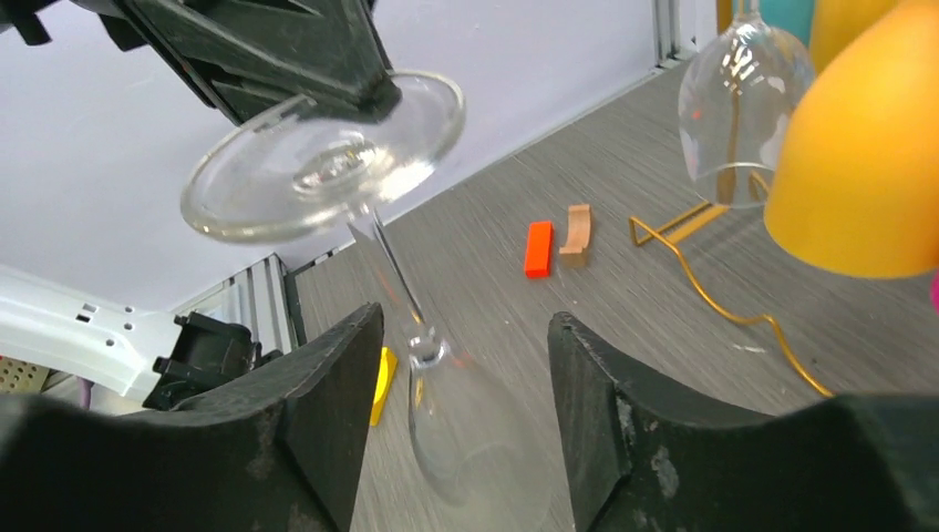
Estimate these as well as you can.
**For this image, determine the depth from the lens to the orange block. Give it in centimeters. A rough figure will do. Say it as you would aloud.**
fifty-six centimetres

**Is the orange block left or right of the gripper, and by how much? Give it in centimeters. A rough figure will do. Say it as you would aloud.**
right eight centimetres

